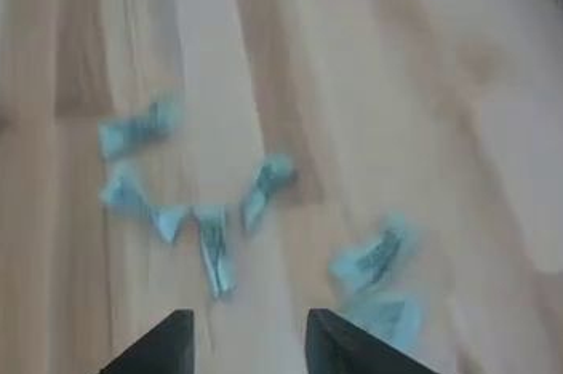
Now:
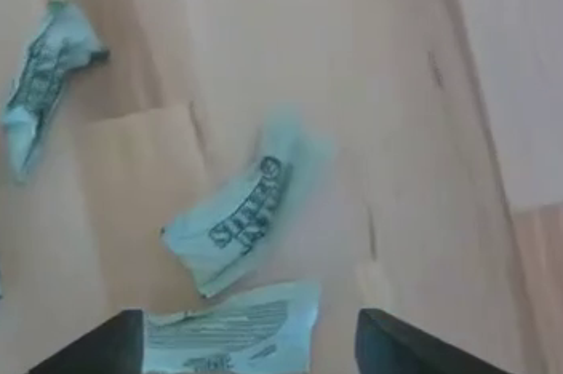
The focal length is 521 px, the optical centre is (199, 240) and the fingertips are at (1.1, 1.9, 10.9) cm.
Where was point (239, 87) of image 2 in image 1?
[368, 195]
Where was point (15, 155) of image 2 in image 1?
[249, 217]
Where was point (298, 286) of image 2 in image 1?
[408, 299]
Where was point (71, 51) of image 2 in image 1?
[281, 173]
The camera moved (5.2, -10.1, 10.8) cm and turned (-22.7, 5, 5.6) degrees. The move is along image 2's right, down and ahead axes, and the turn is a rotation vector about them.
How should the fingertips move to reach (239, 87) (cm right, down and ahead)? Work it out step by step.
Match in image 1: (368, 195)
Lens distortion: small
Without the rotation = (368, 195) rotated by (22.7, -5, -5.6) degrees = (320, -45)
Shift in y = -45 - 87 = -132 px
Pixels from centre = -45 - 240 = -285 px
Depth = (focal length · move down - pixels from centre · move ahead) / shift = (521 · (-10.1) - (-285) · 10.8) / (-132) = (-5262.1 - (-3078)) / (-132) = -2184.1 / (-132) = 16.5 cm
Right of the camera = (x - centre x) · depth / focal length = (239 - 199) · 16.5 / 521 = 1.3 cm
Down from the camera = (y - centre y) · depth / focal length = (87 - 240) · 16.5 / 521 = -4.8 cm
Offset = (right, down, depth) - fingertips = (1.3, -4.8, 16.5) - (1.1, 1.9, 10.9) = (0.2, -6.7, 5.6) cm
Between the fingers? no
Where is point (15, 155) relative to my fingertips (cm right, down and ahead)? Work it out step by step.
Match in image 1: (249, 217)
Lens distortion: small
Without the rotation = (249, 217) rotated by (22.7, -5, -5.6) degrees = (192, -8)
Shift in x = 192 - 15 = 177 px
Pixels from centre = 192 - 199 = -7 px
Depth = (focal length · move right - pixels from centre · move ahead) / shift = (521 · 5.2 - (-7) · 10.8) / 177 = (2709.2 - (-75.6)) / 177 = 2784.8 / 177 = 15.7 cm
Right of the camera = (x - centre x) · depth / focal length = (15 - 199) · 15.7 / 521 = -5.5 cm
Down from the camera = (y - centre y) · depth / focal length = (155 - 240) · 15.7 / 521 = -2.6 cm
Offset = (right, down, depth) - fingertips = (-5.5, -2.6, 15.7) - (1.1, 1.9, 10.9) = (-6.6, -4.5, 4.8) cm
Between the fingers? no
